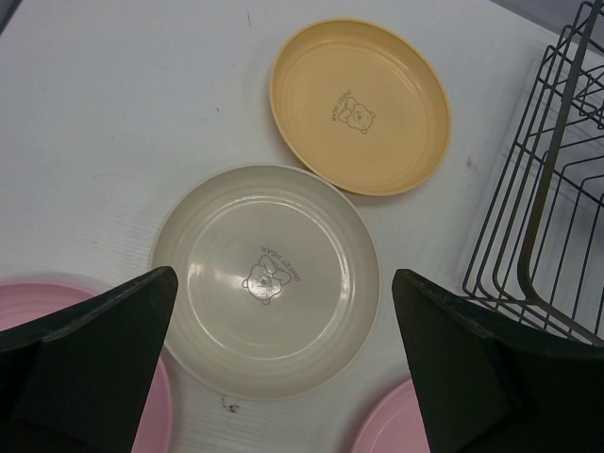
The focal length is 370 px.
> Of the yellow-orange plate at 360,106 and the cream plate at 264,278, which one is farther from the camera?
That's the yellow-orange plate.
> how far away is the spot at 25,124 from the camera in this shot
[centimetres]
I'd estimate 30.8 cm.
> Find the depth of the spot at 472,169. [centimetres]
That's 41.8 cm.
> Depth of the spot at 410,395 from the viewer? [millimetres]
Estimated at 332 mm.
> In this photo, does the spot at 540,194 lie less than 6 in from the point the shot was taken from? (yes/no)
No.
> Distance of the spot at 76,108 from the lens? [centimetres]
32.2 cm, roughly.
